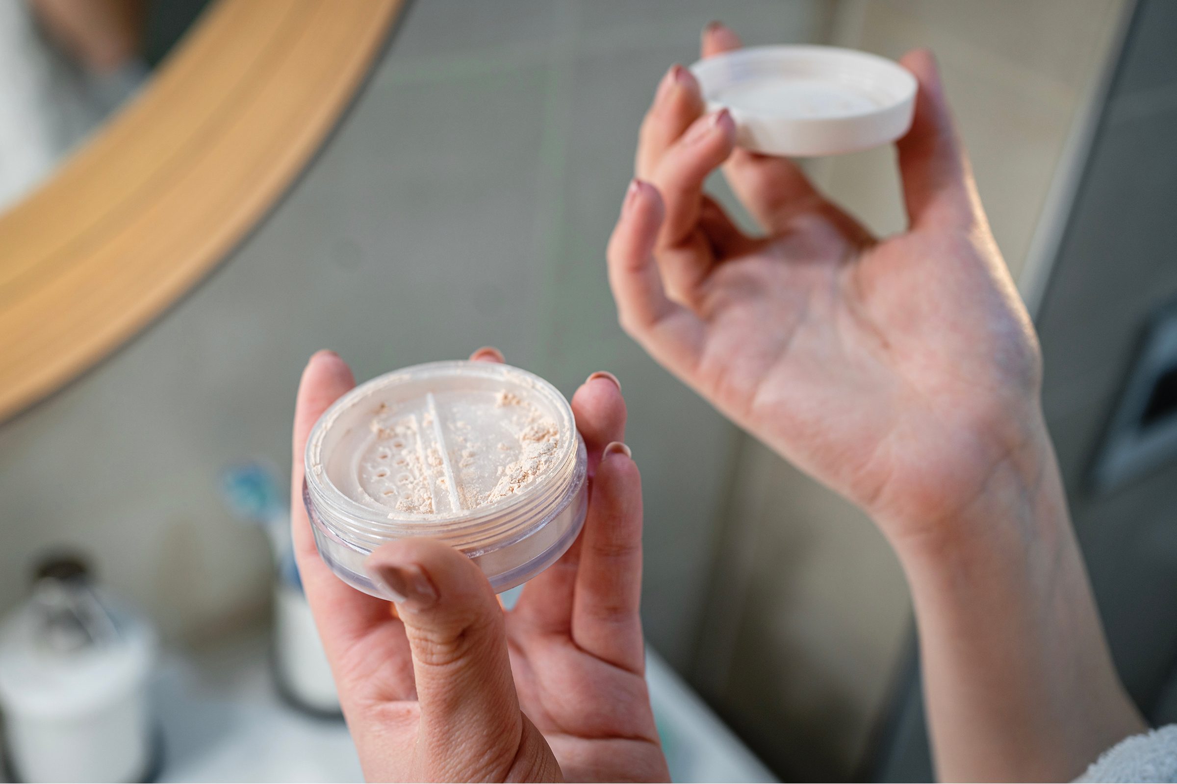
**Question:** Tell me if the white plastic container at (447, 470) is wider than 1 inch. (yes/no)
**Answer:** Yes.

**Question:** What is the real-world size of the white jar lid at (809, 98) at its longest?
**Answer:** 2.8 inches.

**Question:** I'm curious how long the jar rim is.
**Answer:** 2.5 inches.

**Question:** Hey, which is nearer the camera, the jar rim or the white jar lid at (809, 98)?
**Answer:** The jar rim.

